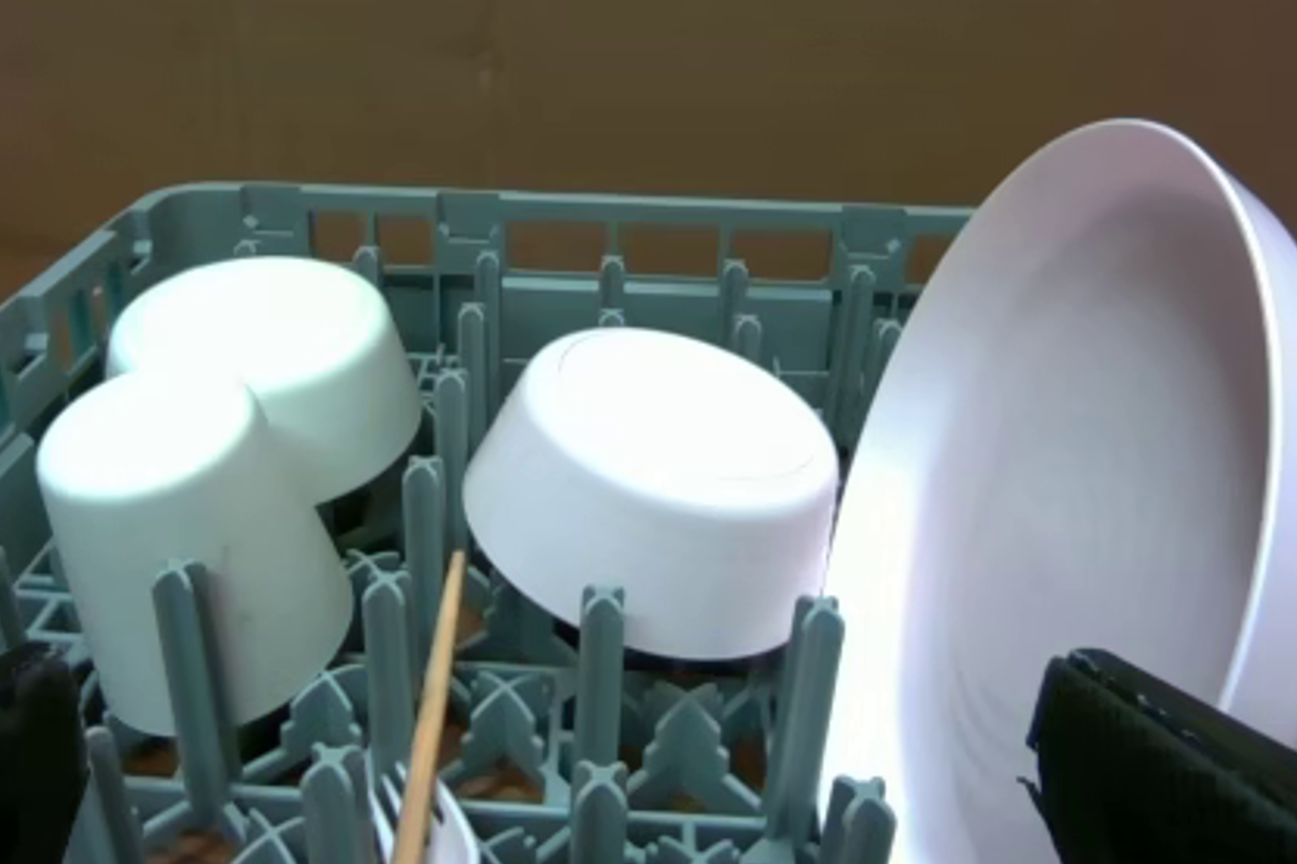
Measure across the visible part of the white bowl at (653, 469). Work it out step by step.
Real span ~ 10.1 cm
Edges: (496, 425), (822, 558)
Span in pixels = sqrt((822 - 496)**2 + (558 - 425)**2) = 352 px
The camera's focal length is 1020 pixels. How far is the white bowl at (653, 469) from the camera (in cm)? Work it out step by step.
Depth = focal length * real span / span in pixels = 1020 * 10.1 / 352 = 29.3 cm
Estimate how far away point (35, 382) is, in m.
0.36
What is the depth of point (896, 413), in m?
0.31
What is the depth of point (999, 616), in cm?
26.3
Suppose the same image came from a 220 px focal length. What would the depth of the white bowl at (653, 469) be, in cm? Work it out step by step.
Depth = focal length * real span / span in pixels = 220 * 10.1 / 352 = 6.3 cm
